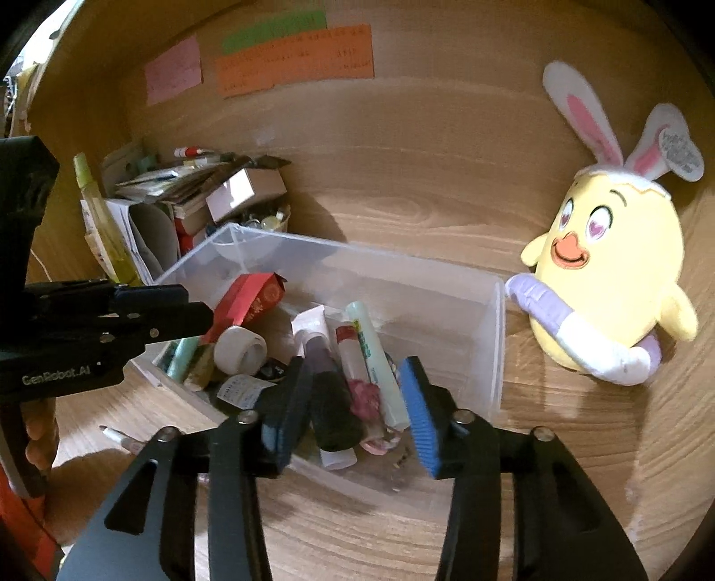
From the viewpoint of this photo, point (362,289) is 23.6 cm away.
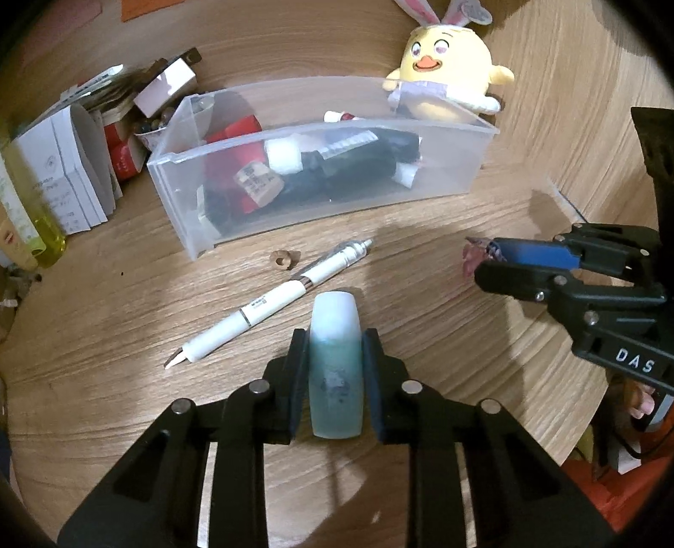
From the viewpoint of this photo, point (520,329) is 14.0 cm away.
